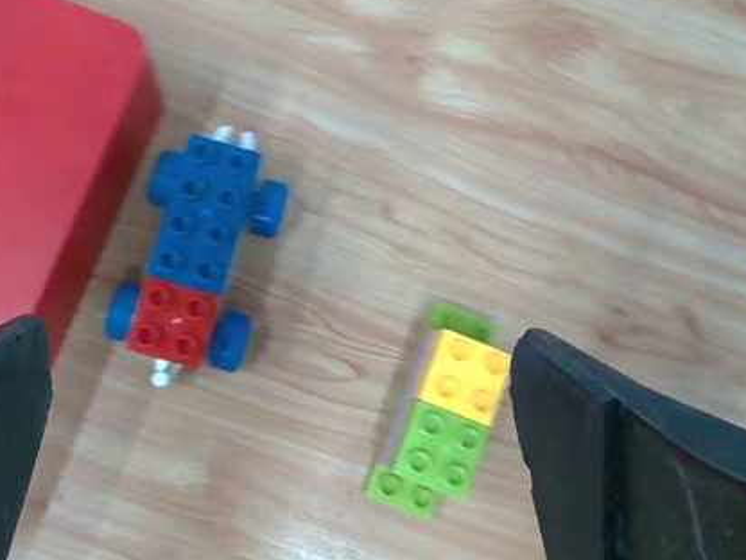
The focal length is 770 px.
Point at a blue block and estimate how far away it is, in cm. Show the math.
Pixel: (208, 175)
Endpoints: (179, 284), (217, 141)
Size in the image = √((217 − 179)² + (284 − 141)²) = 148 px
Actual size ≈ 6.2 cm
Depth = focal length × actual size / size in the image = 770 × 6.2 / 148 = 32.3 cm
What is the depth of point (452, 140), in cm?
38.8
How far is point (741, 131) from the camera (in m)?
0.401
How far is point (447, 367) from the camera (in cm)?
32.2
